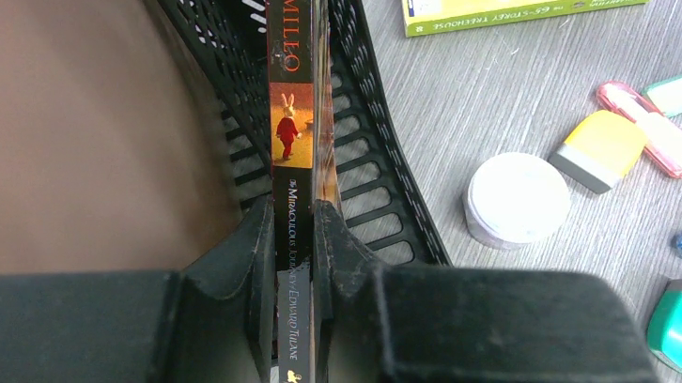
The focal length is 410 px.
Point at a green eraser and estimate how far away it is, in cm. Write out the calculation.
Pixel: (671, 94)
Opposite edges: (668, 79), (679, 113)
Size in the image = √((679 - 668)² + (113 - 79)²) = 36 px
Physical size ≈ 2.7 cm
Depth = focal length · physical size / size in the image = 410 · 2.7 / 36 = 30.8 cm
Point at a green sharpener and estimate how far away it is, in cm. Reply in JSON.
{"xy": [673, 322], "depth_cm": 25.0}
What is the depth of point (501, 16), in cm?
35.3
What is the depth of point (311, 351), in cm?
13.3
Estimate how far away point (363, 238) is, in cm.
33.2
